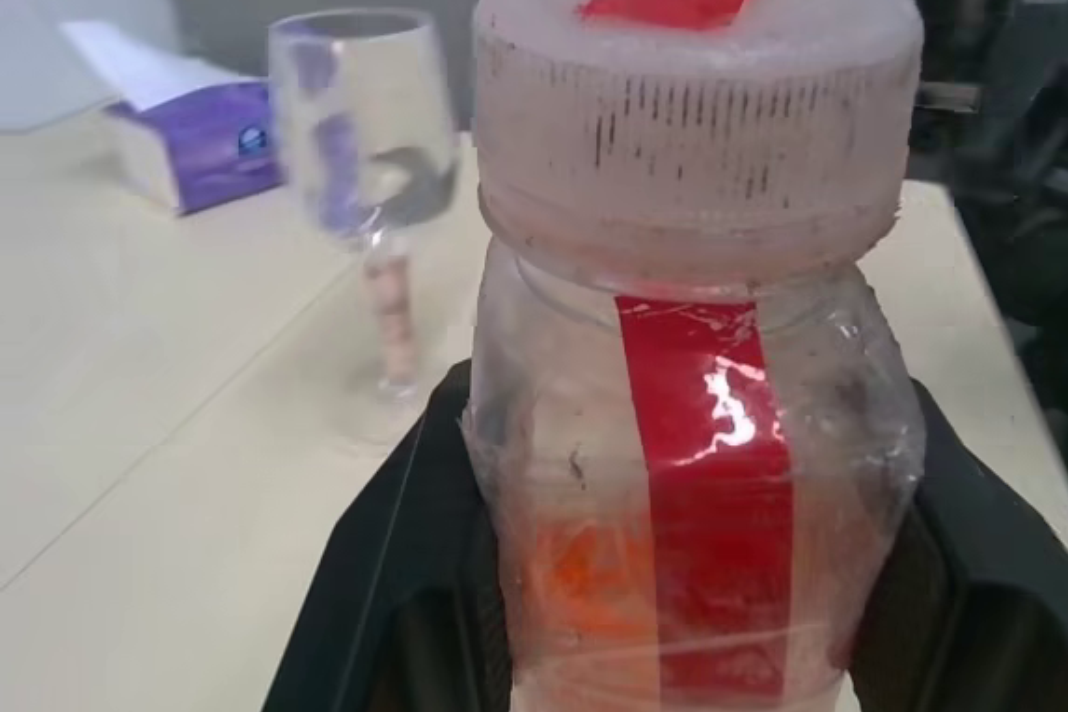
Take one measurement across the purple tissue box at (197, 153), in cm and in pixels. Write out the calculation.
Actual span ~ 7.7 cm
Opposite edges: (186, 95), (207, 206)
Apparent span = sqrt((207 - 186)**2 + (206 - 95)**2) = 113 px
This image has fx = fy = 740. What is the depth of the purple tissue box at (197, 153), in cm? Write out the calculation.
Depth = focal length * actual span / apparent span = 740 * 7.7 / 113 = 50.4 cm
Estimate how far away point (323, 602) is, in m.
0.059
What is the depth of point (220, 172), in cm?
50.6
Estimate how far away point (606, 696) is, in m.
0.072
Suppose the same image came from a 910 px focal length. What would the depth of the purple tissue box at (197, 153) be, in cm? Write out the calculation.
Depth = focal length * actual span / apparent span = 910 * 7.7 / 113 = 62.0 cm
